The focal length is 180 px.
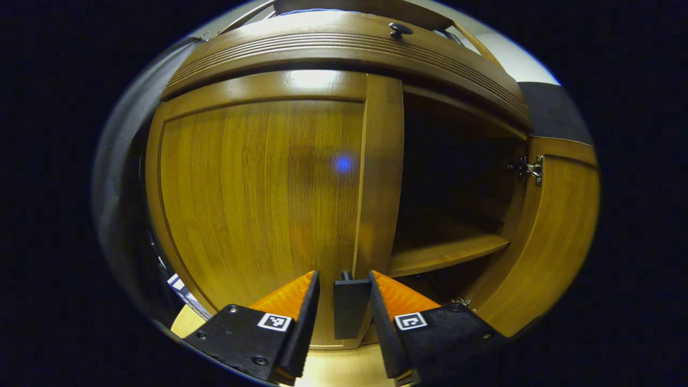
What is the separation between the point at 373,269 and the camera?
0.527 feet

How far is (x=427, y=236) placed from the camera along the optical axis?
0.267 m

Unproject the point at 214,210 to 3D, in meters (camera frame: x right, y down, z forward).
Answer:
(-0.122, 0.016, 0.129)

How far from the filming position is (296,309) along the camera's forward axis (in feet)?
0.256

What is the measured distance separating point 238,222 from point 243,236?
0.016m

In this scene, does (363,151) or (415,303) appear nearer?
(415,303)

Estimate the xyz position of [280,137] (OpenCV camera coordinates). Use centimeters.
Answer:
(-4.9, -5.1, 12.0)

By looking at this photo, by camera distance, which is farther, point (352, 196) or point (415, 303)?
point (352, 196)

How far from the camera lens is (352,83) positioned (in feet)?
0.357

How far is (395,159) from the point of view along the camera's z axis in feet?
0.439

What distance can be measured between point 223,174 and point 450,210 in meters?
0.469

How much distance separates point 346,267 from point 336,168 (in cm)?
11.0

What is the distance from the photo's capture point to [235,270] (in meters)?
0.147

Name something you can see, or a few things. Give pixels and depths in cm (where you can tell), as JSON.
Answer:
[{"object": "dark handle", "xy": [350, 306], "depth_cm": 13.2}, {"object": "inner shelf", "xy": [446, 252], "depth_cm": 20.6}, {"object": "shoe cabinet", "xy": [344, 48]}]

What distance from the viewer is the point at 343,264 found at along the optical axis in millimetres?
158

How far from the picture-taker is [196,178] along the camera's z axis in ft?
0.388

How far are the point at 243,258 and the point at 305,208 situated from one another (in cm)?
9.5
